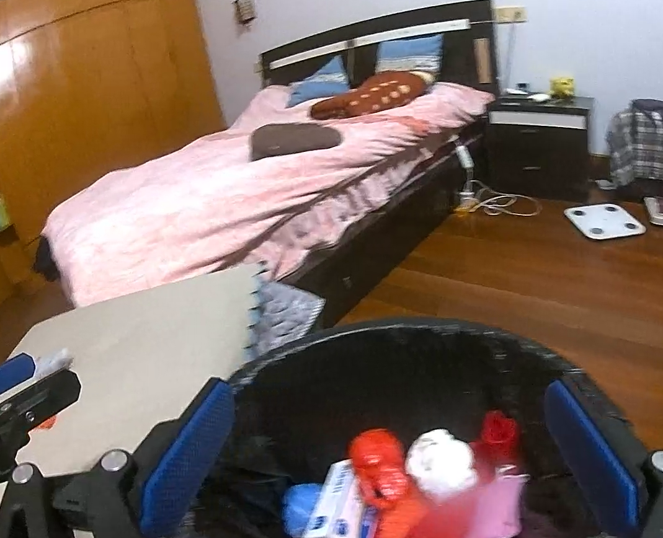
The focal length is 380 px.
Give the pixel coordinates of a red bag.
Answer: [377, 457]
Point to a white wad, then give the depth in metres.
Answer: [442, 460], 0.30 meters
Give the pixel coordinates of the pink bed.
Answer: [265, 188]
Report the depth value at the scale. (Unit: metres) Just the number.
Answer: 1.28
